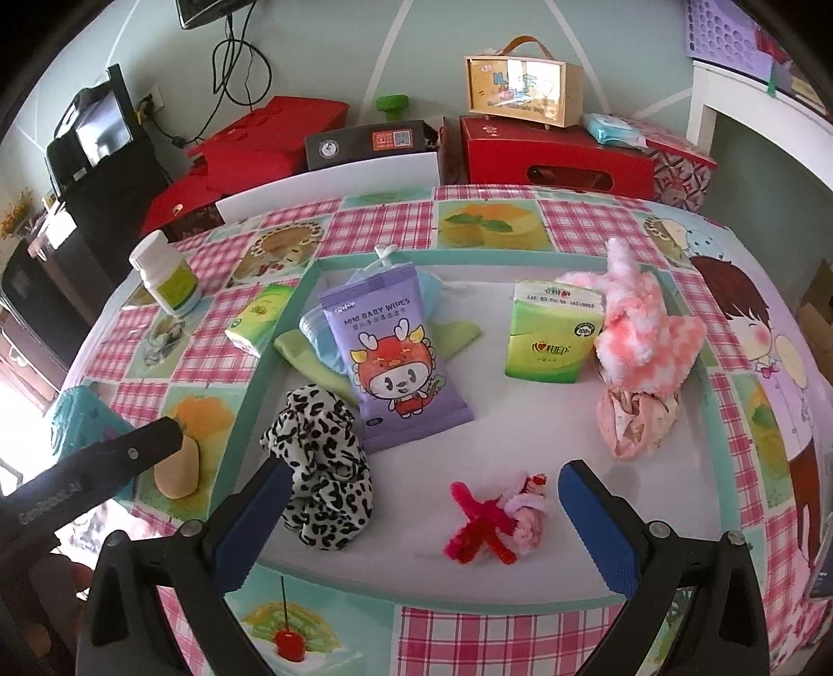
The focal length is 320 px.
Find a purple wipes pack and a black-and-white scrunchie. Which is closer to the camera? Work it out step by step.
Purple wipes pack: at (396, 359), depth ≈ 17.5 cm
Black-and-white scrunchie: at (323, 468), depth ≈ 15.0 cm
Comparison: 15.0 < 17.5
Answer: black-and-white scrunchie
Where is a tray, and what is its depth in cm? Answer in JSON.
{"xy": [276, 343], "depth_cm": 20.3}
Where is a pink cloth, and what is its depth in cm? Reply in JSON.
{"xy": [635, 421], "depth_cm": 13.8}
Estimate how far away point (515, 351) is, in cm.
17.2
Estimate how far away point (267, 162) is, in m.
0.390
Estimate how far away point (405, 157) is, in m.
0.383
